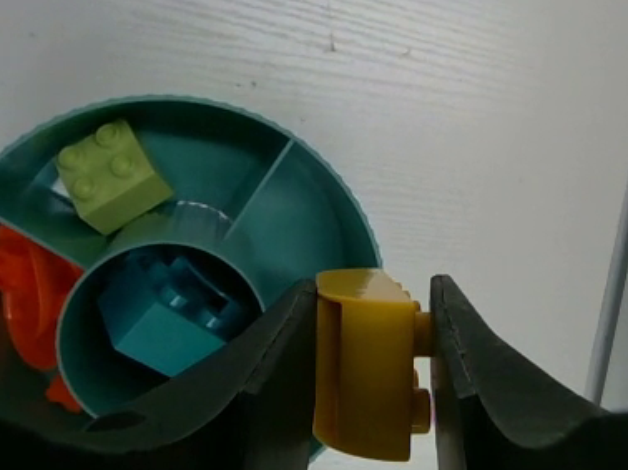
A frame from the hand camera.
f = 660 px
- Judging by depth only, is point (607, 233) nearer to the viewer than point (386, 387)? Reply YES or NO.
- NO
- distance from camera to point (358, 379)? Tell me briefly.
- Approximately 13.0 centimeters.
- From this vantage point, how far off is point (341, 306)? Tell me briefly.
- Around 13.2 centimeters.
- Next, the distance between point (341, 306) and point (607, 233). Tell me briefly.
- Best guess: 27.3 centimeters.
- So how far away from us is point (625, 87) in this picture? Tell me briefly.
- 34.1 centimeters.
